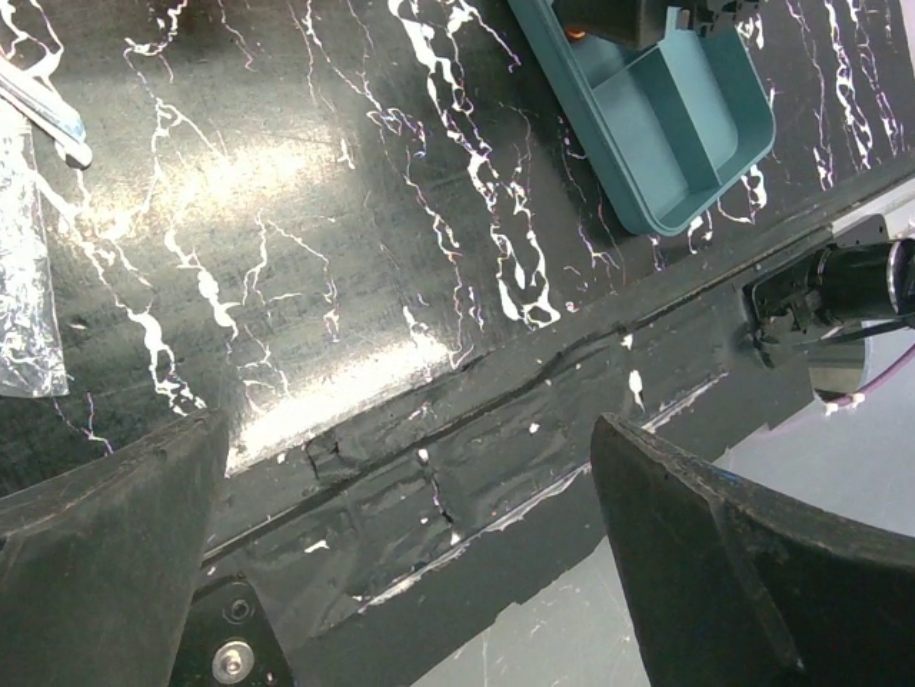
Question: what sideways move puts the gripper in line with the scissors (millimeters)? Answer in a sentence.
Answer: I need to move sideways to line up with the scissors, and the move is 162 millimetres left.

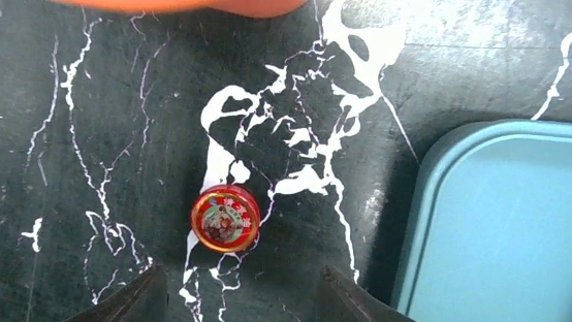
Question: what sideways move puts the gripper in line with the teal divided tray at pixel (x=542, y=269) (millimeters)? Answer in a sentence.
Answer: I need to move sideways to line up with the teal divided tray, and the move is 113 millimetres right.

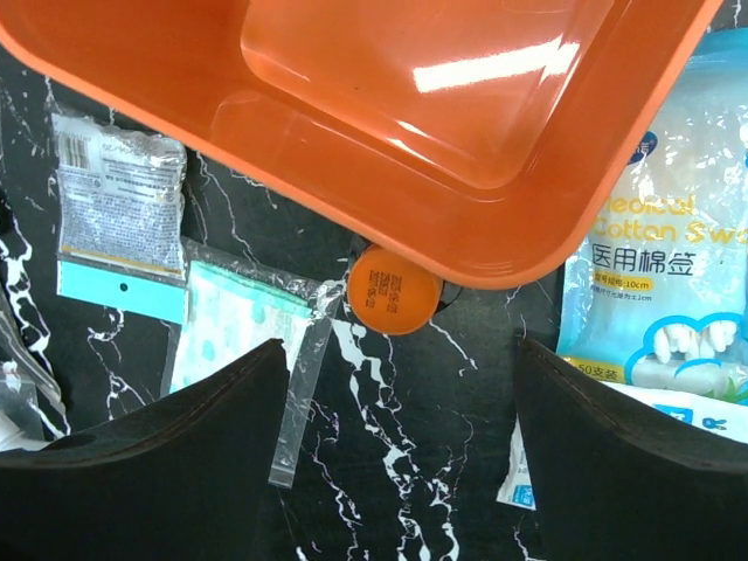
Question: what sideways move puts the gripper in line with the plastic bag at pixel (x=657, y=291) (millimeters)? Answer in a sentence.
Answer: I need to move sideways to line up with the plastic bag at pixel (x=657, y=291), and the move is 111 millimetres right.

